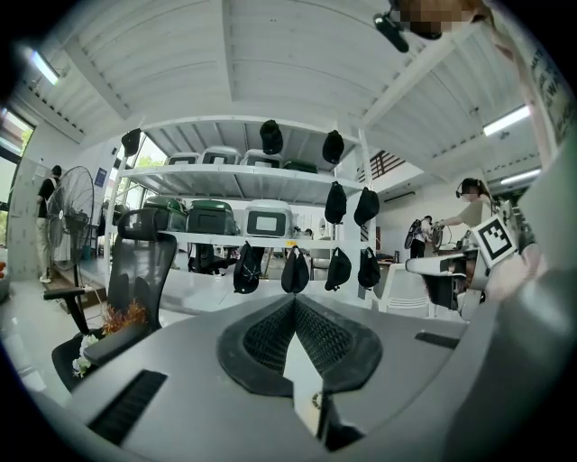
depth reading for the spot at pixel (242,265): 25.5 inches
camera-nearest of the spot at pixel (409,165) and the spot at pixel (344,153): the spot at pixel (344,153)
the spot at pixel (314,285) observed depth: 47.4 inches
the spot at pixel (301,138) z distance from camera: 39.6 inches
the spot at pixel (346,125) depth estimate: 59.1 inches
